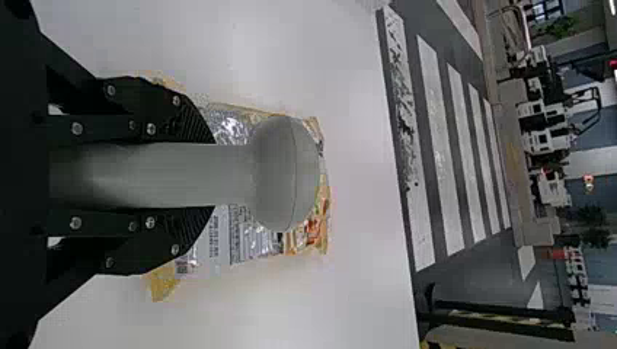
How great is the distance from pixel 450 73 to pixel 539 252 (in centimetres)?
635.8

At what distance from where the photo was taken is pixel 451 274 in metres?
2.969

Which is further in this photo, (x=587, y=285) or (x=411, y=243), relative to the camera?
(x=587, y=285)

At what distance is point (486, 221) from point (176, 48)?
4.747 meters

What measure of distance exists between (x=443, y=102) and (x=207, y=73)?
3639 millimetres

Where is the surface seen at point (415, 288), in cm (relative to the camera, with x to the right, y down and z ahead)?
(76.3, 86.6, 235.6)

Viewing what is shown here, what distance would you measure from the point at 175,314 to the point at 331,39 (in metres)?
0.488

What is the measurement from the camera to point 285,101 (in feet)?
1.476

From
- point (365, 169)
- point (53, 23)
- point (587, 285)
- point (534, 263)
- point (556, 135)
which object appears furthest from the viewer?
point (587, 285)

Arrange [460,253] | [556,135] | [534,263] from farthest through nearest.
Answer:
[556,135], [534,263], [460,253]

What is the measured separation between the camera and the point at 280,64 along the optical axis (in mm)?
453

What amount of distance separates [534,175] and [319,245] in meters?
9.080

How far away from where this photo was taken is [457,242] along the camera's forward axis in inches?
126.94

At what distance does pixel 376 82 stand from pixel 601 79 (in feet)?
20.650

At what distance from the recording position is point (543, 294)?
24.033ft

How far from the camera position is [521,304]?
5.201 metres

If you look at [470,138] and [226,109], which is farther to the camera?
[470,138]

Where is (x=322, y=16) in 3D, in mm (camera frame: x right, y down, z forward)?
(16, -277, 556)

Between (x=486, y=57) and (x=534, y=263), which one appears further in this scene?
(x=534, y=263)

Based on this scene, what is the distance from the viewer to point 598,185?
36.270ft

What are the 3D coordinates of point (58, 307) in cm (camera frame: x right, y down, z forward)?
(-18.4, 9.7, 22.6)

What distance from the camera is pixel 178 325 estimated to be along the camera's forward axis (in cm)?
28.8

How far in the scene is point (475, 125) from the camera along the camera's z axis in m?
4.580
